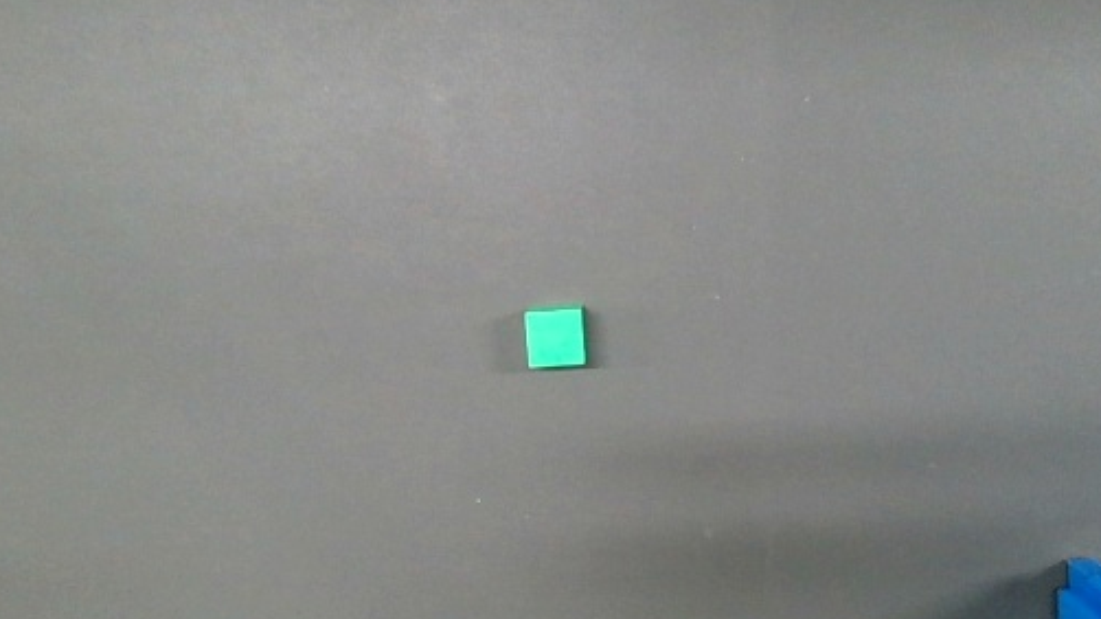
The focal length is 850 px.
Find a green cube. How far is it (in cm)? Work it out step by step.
Pixel: (555, 330)
Edges: (554, 308), (557, 367)
Size in the image = √((557 - 554)² + (367 - 308)²) = 59 px
Physical size ≈ 3.8 cm
Distance from the camera = focal length · physical size / size in the image = 850 · 3.8 / 59 = 54.7 cm
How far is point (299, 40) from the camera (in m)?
0.539
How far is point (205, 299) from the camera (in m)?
0.567
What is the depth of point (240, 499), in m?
0.591
